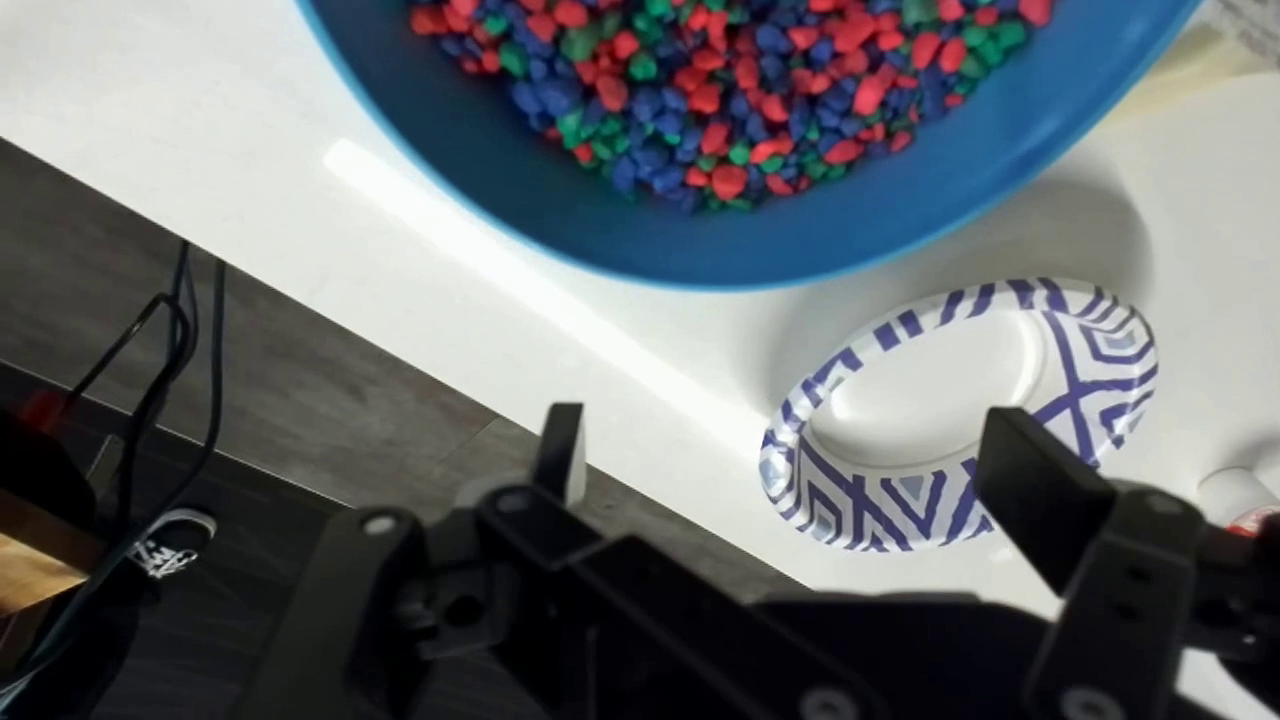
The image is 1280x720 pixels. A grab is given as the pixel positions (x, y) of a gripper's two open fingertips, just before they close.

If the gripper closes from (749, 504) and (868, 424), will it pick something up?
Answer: Yes

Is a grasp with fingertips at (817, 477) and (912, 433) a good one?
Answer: No

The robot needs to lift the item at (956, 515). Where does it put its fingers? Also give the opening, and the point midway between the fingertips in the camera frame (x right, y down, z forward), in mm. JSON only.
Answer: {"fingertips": [[741, 471], [836, 426]], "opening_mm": 46, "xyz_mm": [61, 37, 317]}

